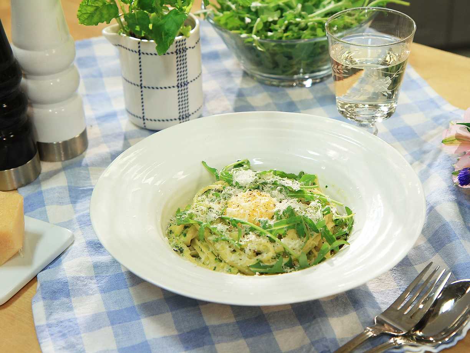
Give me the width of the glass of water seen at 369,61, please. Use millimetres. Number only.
72
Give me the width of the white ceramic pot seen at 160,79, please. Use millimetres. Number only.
83
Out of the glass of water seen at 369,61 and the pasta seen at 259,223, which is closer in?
pasta
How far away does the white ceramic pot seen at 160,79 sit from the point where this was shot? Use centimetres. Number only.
81.2
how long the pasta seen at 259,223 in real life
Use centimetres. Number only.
15.4
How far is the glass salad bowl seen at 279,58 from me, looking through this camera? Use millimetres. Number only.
890
